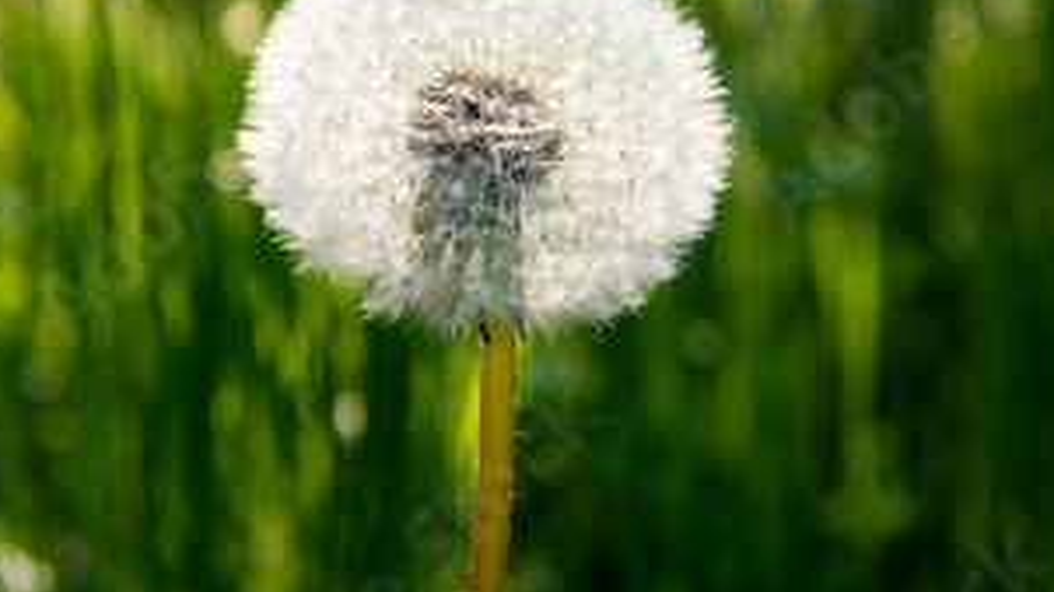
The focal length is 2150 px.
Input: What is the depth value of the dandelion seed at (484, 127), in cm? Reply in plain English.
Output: Measured from the camera, the dandelion seed at (484, 127) is 20.8 centimeters away.
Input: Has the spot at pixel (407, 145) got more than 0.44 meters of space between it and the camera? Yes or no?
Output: No.
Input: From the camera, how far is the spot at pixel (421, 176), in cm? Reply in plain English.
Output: Along the camera's viewing axis, the spot at pixel (421, 176) is 20.7 centimeters out.
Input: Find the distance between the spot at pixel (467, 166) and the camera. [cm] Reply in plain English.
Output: The range from the camera to the spot at pixel (467, 166) is 20.8 centimeters.
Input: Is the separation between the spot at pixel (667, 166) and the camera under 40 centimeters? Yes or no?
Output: Yes.
